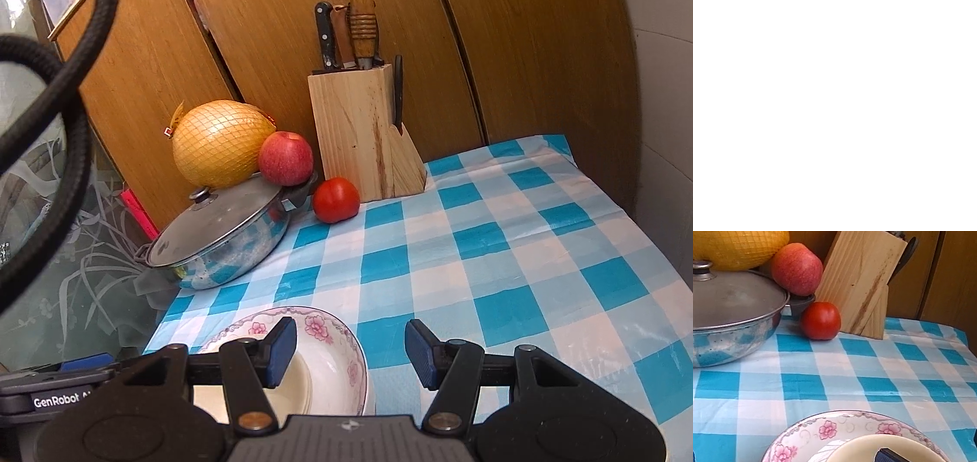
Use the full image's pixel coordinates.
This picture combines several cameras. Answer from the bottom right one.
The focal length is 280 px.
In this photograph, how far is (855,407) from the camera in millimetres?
353

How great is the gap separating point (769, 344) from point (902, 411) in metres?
0.230

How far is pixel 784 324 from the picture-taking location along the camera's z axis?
0.514m

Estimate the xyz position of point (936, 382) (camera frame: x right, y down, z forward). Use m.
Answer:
(0.173, 0.056, 0.450)

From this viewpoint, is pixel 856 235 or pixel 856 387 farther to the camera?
pixel 856 235

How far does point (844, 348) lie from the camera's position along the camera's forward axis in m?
0.477

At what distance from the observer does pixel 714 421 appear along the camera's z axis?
0.280 meters

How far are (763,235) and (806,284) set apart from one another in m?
0.097

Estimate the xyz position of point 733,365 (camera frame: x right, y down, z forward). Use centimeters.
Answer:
(-14.3, 2.5, 37.5)

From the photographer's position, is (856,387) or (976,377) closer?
(856,387)

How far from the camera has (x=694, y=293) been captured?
32.9cm

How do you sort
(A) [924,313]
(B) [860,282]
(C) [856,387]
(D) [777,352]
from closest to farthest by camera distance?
(C) [856,387], (D) [777,352], (B) [860,282], (A) [924,313]

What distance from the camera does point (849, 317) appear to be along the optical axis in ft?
1.701

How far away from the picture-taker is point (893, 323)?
618 mm

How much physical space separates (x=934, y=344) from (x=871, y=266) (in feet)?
0.752

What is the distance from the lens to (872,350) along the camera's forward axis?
1.621 feet

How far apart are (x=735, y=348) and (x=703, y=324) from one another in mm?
57
